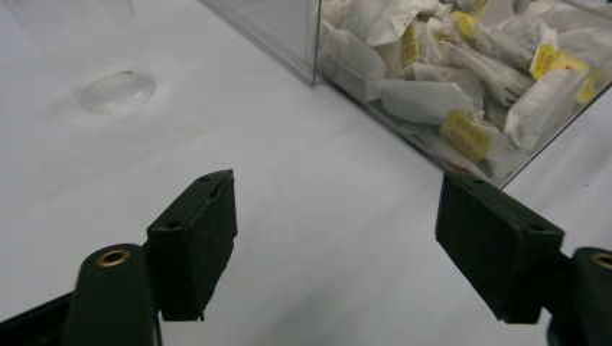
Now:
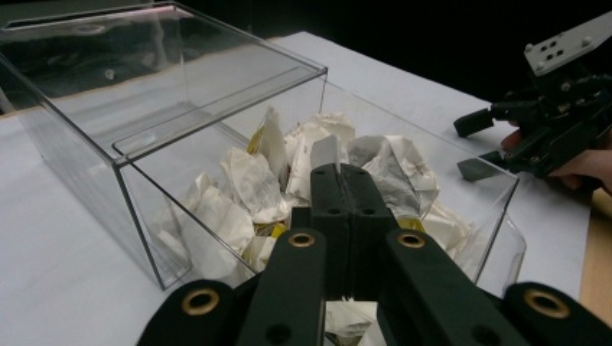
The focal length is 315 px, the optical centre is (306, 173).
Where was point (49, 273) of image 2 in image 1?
[219, 66]
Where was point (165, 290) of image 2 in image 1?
[314, 88]
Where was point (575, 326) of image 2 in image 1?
on the gripper
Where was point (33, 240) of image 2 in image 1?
[202, 45]
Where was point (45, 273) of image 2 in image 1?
[216, 66]
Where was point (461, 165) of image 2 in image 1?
moved
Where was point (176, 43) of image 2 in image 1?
out of view
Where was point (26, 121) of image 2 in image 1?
out of view
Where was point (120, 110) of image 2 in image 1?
out of view
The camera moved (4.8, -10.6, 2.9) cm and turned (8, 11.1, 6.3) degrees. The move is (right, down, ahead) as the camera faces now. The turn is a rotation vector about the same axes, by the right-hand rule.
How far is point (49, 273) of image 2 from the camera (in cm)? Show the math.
Same point in image 1: (219, 66)
Lens distortion: small
Corrected for the turn = (219, 66) rotated by (-8, -11.1, -6.3) degrees = (144, 121)
Parallax in y = 121 - 273 = -152 px
Pixels from centre = 121 - 173 = -52 px
Depth = (focal length * move down - pixels from centre * move ahead) / parallax = (315 * (-10.6) - (-52) * 2.9) / (-152) = (-3339 - (-150.8)) / (-152) = -3188.2 / (-152) = 21.0 cm
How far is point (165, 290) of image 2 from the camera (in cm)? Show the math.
Same point in image 1: (314, 88)
Lens distortion: small
Corrected for the turn = (314, 88) rotated by (-8, -11.1, -6.3) degrees = (246, 136)
Parallax in y = 136 - 290 = -154 px
Pixels from centre = 136 - 173 = -37 px
Depth = (focal length * move down - pixels from centre * move ahead) / parallax = (315 * (-10.6) - (-37) * 2.9) / (-154) = (-3339 - (-107.3)) / (-154) = -3231.7 / (-154) = 21.0 cm
